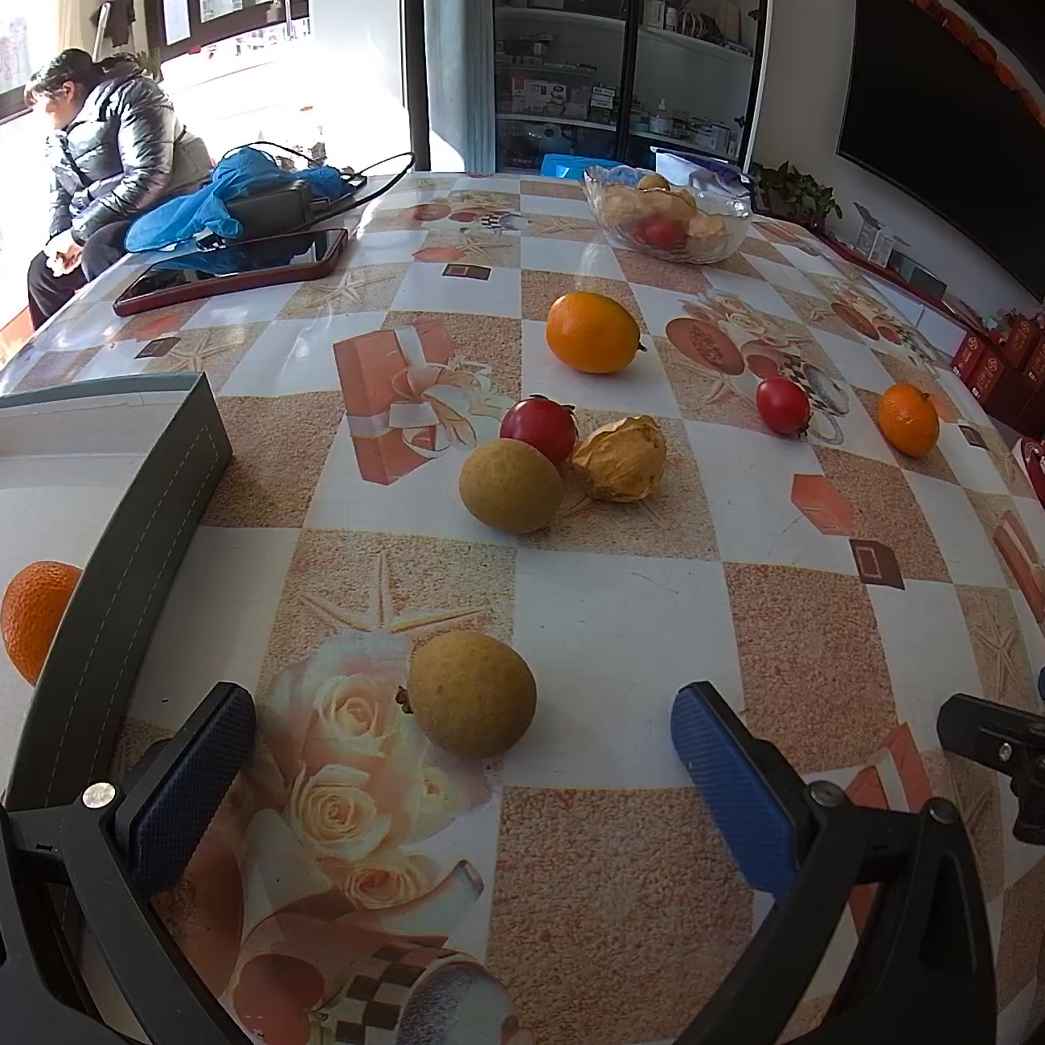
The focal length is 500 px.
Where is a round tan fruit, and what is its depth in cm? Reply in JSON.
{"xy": [472, 694], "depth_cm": 9.2}
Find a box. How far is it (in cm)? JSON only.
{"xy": [169, 515], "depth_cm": 12.4}
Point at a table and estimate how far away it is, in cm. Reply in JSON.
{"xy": [619, 628], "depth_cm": 12.3}
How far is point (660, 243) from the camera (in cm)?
26.0
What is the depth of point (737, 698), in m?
0.111
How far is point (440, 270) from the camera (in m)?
0.247
